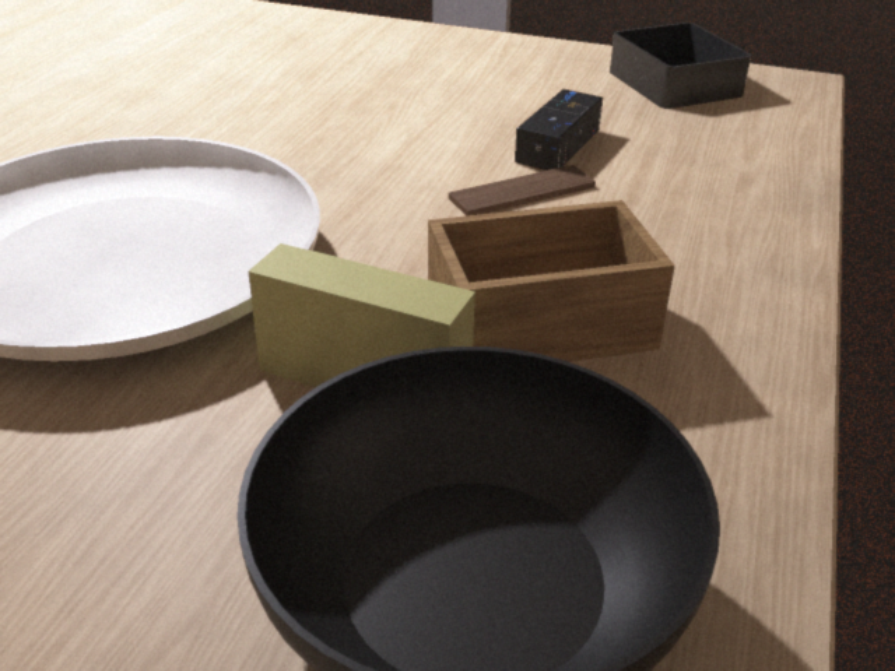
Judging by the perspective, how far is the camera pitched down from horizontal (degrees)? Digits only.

36

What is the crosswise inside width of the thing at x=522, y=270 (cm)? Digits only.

4.9

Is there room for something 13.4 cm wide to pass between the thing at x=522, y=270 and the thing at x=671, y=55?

yep

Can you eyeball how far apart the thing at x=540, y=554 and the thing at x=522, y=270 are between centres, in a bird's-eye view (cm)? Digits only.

15.8

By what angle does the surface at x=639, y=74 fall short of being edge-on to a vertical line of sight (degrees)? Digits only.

0

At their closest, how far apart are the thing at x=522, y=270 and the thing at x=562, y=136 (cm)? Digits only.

11.7

